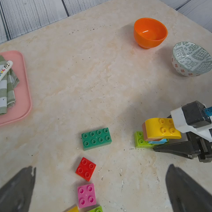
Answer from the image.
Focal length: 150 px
* **est. length of the dark green oblong brick at pixel (96, 138) (m):** 0.062
* **the red square brick at pixel (85, 169) depth (from camera) (m):** 0.295
* **estimated width of the red square brick at pixel (85, 169) (m):** 0.031
* **depth of the white-handled spoon at pixel (1, 74) (m):** 0.373
